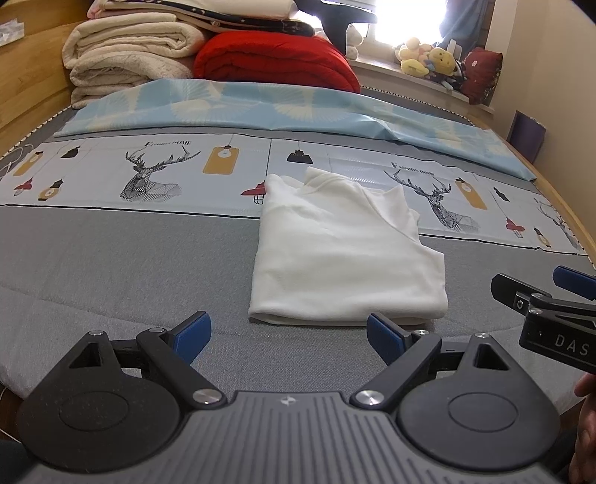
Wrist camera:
farther-by the spot at pixel <142, 215> vs the spot at pixel <65, 260>:
8.8 cm
closest to lens, the spot at pixel <248, 436> or the red quilt at <275, 60>:
the spot at pixel <248, 436>
pixel of the grey bed cover:
<111, 267>
nearer of the spot at pixel <354, 233> and the spot at pixel <162, 104>:
the spot at pixel <354, 233>
white garment (x, y):
<342, 257>
the spot at pixel <329, 37> farther than the deer-print sheet at <148, 171> by:
35.3 cm
